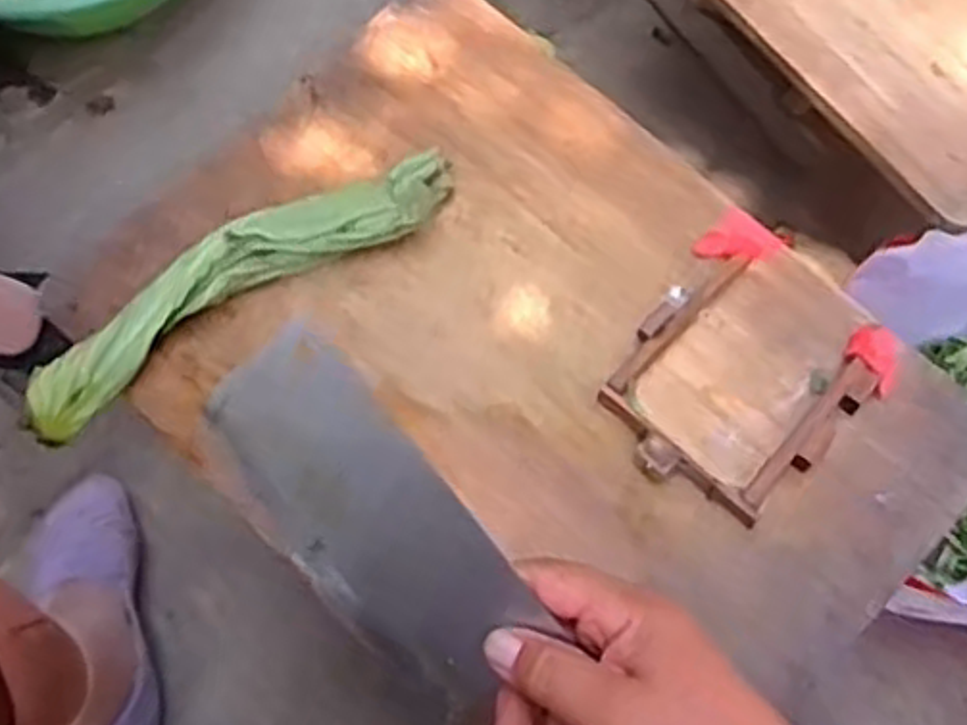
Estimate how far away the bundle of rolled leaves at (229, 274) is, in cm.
63.9
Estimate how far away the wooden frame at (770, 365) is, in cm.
62.8
